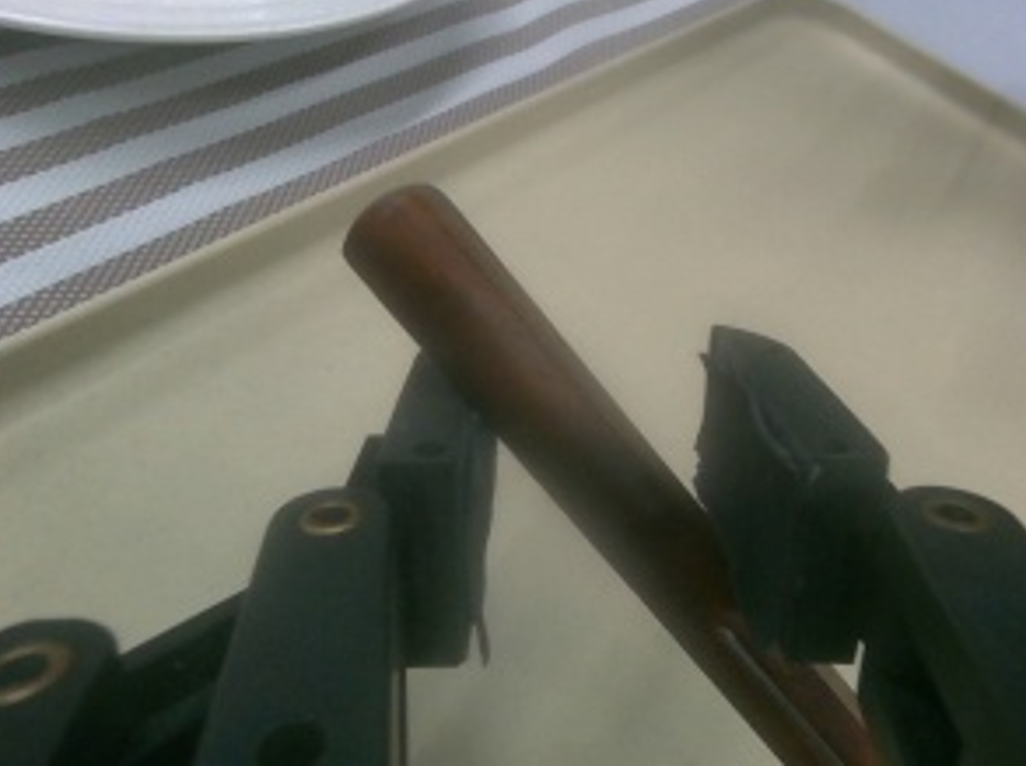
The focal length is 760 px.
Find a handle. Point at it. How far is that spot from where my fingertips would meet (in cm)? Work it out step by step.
Where the fingertips would meet: at (590, 397), depth ≈ 11.4 cm
Handle: at (520, 348), depth ≈ 8.2 cm
Ahead = object depth - fingertip depth = 8.2 - 11.4 = -3.2 cm
Right of the fingertips ≈ -1.0 cm
Down from the fingertips ≈ -0.7 cm
Straight-line distance = √(ahead² + right² + down²) = √((-3.2)² + (-1.0)² + (-0.7)²) = 3.4 cm
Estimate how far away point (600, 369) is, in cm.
18.4
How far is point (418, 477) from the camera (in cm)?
7.3
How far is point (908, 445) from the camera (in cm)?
19.4
